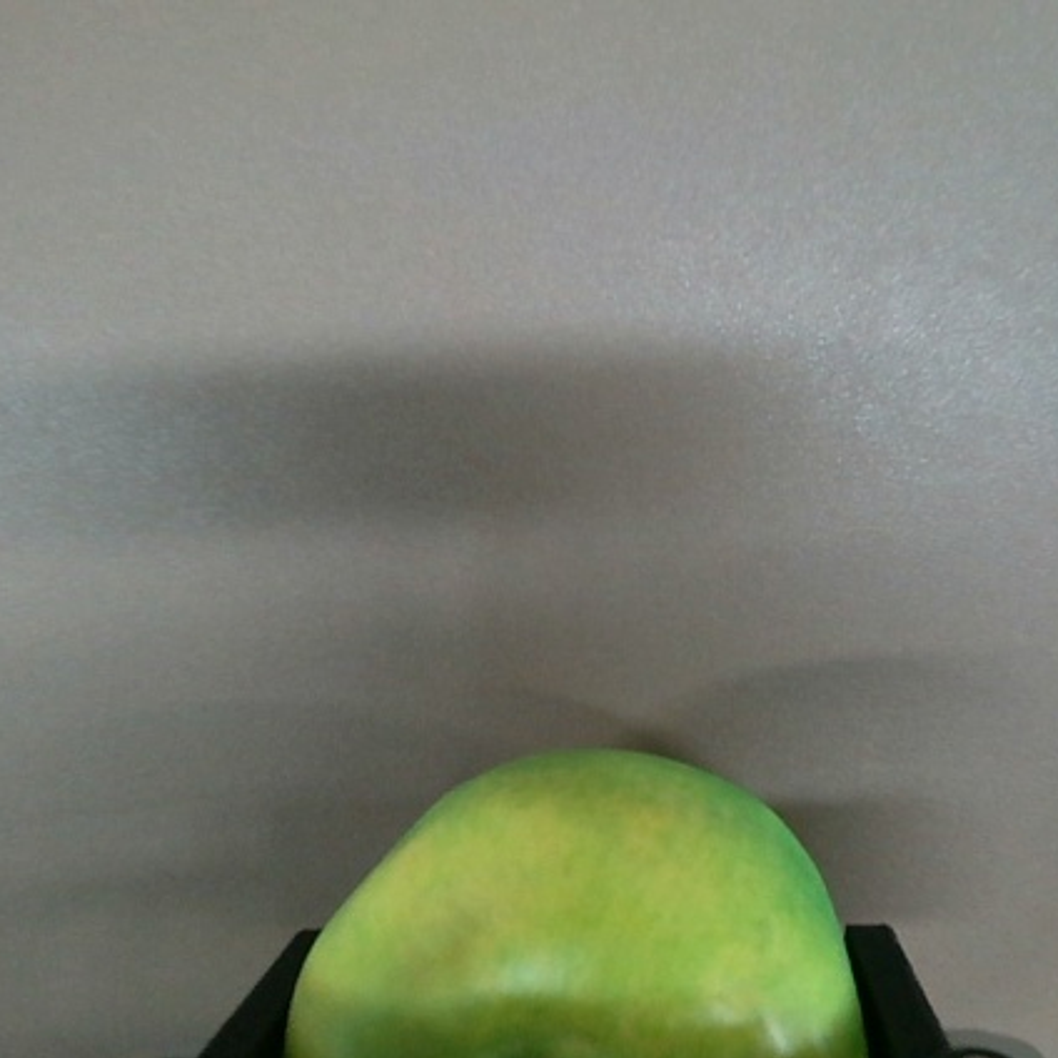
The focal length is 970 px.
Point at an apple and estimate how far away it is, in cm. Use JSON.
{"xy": [585, 991], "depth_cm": 11.2}
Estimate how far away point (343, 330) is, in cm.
17.5
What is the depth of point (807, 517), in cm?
18.1
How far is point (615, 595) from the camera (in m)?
0.18
